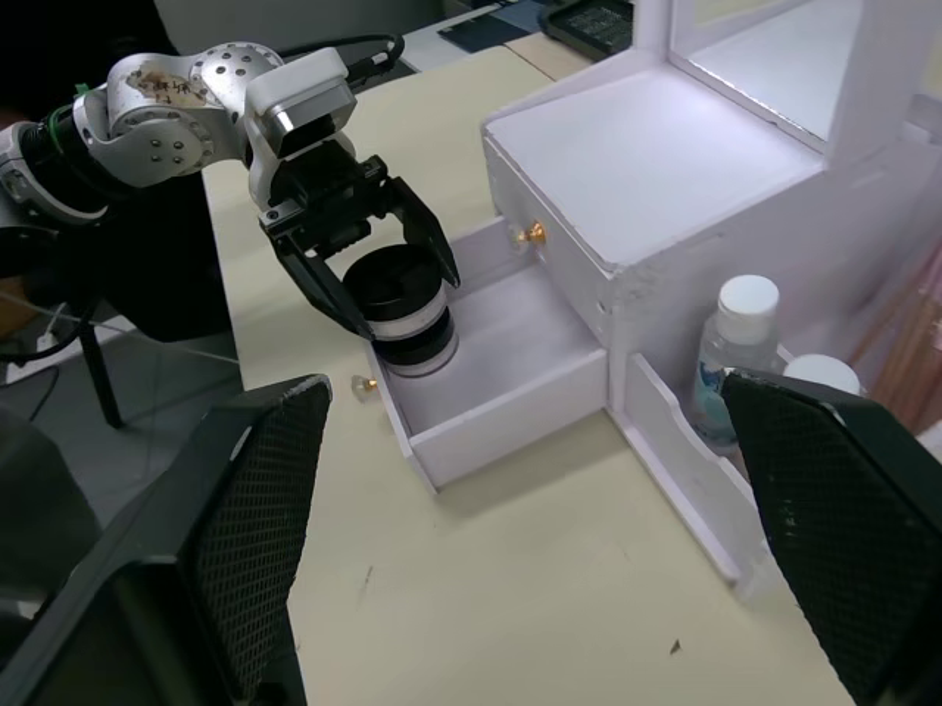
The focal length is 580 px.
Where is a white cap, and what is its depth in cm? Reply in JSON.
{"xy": [746, 305], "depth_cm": 23.3}
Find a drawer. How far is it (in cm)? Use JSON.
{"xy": [446, 425], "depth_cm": 29.3}
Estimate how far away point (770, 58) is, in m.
0.325
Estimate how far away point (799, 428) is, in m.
0.080
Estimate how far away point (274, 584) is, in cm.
7.6
